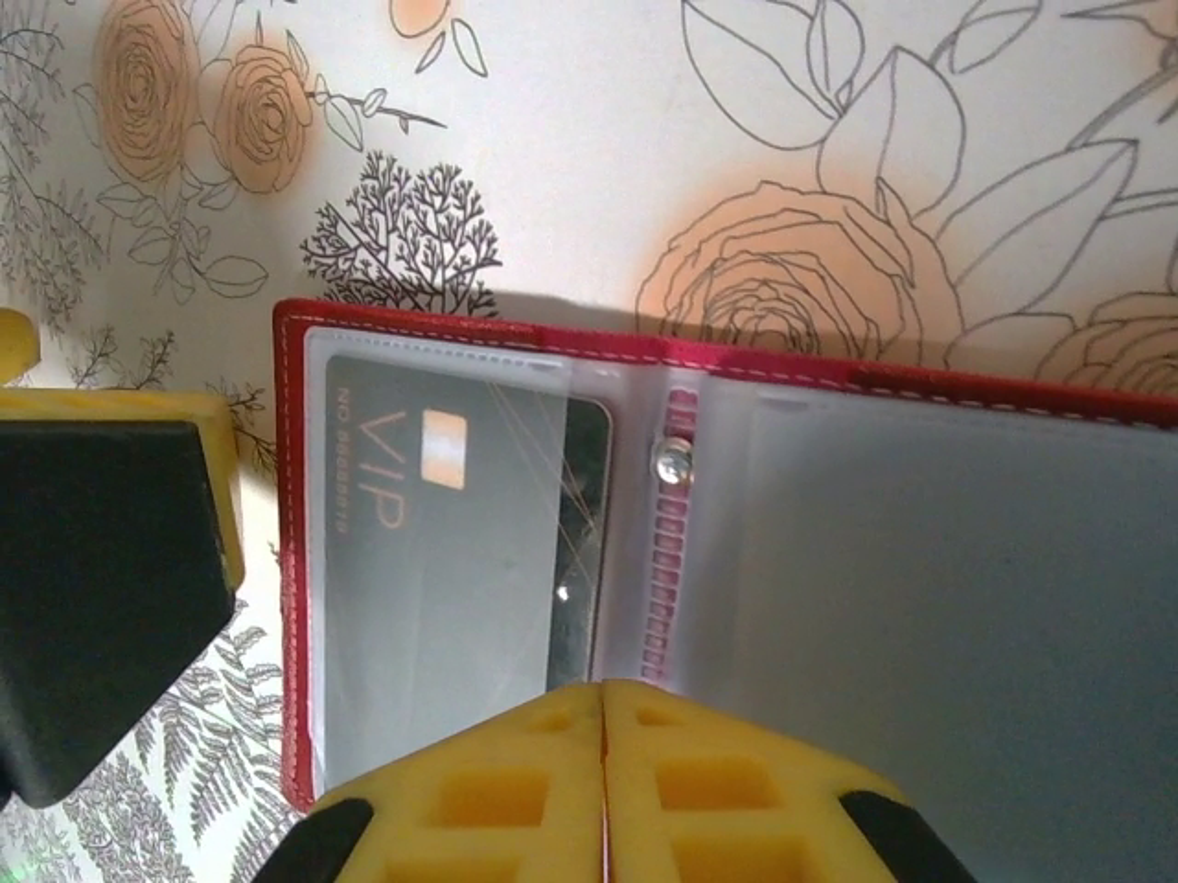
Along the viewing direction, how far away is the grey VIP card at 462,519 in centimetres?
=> 11.6
